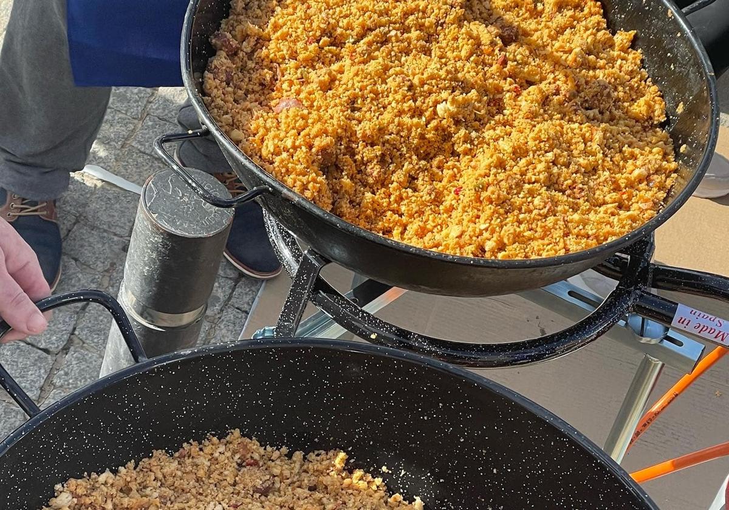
Before I do anything, I need to know how wide the navy blue shoe at (244, 221) is.
[1] 20.6 cm
[2] 5.8 cm
[3] 13.5 cm
[4] 8.8 cm
[4]
From this photo, how wide is the metal stand at (169, 266)?
[1] 9.8 cm
[2] 21.3 cm
[3] 4.5 cm
[1]
Depth to the navy blue shoe at (244, 221), please.
[1] 843.6 cm
[2] 182.6 cm
[3] 392.4 cm
[2]
How wide does the hand have to open to take the metal table leg at (633, 407)?
[1] 9.8 cm
[2] 1.2 cm
[3] 4.9 cm
[4] 2.5 cm
[4]
From the camera, how far is the metal stand at (169, 266)?
[1] 114.3 cm
[2] 63.6 cm
[3] 205.3 cm
[1]
Give me the range from the camera to the metal table leg at (633, 407).
[1] 504.6 cm
[2] 247.4 cm
[3] 121.3 cm
[4] 59.5 cm
[3]
